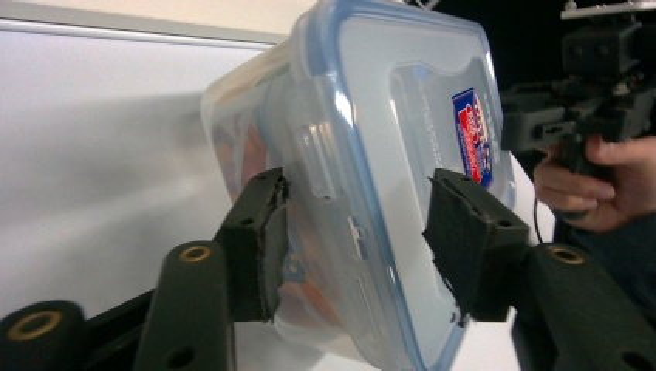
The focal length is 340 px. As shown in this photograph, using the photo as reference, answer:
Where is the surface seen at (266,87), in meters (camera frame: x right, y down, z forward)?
(-0.019, -0.030, 0.103)

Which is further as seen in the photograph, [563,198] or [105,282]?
[563,198]

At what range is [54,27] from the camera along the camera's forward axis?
0.145 m

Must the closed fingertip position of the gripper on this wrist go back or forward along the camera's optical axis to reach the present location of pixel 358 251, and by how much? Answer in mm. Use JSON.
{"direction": "back", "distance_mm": 21}

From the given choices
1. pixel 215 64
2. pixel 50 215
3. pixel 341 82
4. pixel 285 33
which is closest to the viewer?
pixel 341 82

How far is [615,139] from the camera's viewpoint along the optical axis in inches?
8.36

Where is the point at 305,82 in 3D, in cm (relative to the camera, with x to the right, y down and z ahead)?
(-0.6, -2.7, 8.7)

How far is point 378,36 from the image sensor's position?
10.2 cm

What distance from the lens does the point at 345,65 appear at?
0.087 m

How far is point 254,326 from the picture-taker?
14.1cm

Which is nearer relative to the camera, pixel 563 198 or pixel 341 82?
pixel 341 82

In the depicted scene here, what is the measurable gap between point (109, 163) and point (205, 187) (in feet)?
0.130

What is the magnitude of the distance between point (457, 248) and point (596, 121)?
19.8cm

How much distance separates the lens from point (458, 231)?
0.262ft

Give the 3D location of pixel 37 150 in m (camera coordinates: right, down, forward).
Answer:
(-0.107, -0.013, 0.122)

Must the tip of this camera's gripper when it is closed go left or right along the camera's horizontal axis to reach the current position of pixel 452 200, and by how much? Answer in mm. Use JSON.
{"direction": "right", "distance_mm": 21}

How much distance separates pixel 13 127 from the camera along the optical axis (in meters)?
0.121

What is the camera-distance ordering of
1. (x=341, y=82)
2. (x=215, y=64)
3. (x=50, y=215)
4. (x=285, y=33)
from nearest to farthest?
(x=341, y=82) → (x=50, y=215) → (x=215, y=64) → (x=285, y=33)

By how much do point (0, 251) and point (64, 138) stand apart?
0.154 feet

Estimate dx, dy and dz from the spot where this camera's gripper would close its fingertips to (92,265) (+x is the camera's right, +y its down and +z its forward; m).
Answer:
(-0.092, 0.020, 0.002)

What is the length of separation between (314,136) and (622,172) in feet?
0.918

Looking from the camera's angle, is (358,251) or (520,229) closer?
(520,229)

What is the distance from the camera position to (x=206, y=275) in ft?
0.204

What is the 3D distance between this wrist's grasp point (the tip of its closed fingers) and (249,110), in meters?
0.049

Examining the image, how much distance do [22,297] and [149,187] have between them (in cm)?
5.5

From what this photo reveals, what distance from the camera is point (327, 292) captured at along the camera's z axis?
112 mm

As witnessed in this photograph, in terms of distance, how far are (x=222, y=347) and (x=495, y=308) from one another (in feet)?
0.199
